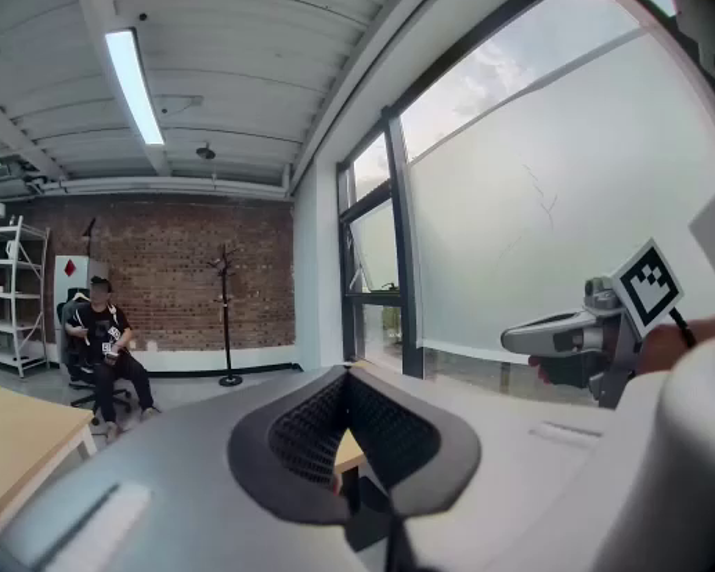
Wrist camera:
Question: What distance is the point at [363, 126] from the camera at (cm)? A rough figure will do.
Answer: It's about 156 centimetres away.

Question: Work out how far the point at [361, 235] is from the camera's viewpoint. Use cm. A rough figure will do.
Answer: 208 centimetres, roughly.

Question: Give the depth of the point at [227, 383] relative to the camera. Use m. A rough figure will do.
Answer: The point at [227, 383] sits about 2.19 metres away.

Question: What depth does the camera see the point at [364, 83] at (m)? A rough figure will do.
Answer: Approximately 1.11 metres.

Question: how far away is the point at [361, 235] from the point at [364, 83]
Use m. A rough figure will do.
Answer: It comes to 1.35 metres.

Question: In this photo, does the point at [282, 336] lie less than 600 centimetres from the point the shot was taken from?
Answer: Yes.

